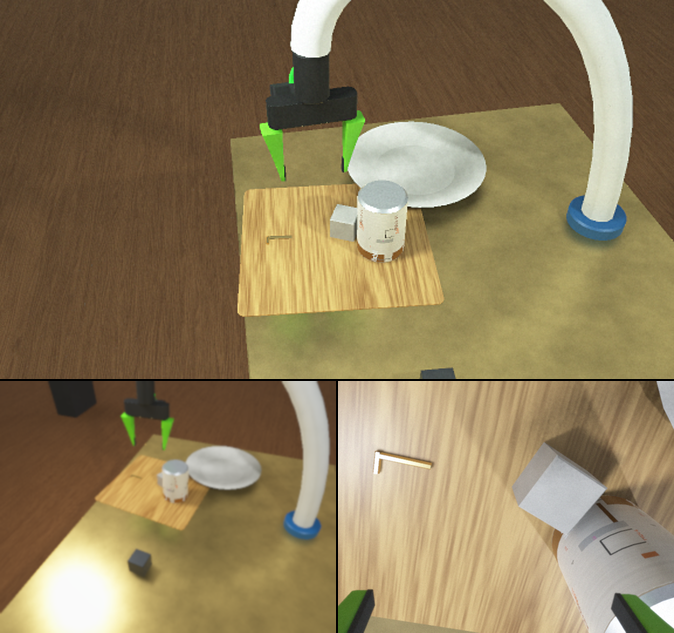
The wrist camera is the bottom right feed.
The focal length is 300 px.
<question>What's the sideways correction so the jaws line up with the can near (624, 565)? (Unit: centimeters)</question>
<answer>Something like 7.1 cm right.</answer>
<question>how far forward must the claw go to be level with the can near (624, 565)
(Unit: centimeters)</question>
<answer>It's 4.5 cm.</answer>
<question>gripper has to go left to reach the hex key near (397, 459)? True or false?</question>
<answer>true</answer>
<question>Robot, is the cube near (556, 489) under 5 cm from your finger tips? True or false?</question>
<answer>false</answer>
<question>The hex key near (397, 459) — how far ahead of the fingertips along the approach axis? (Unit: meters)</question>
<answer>Close to 0.126 m.</answer>
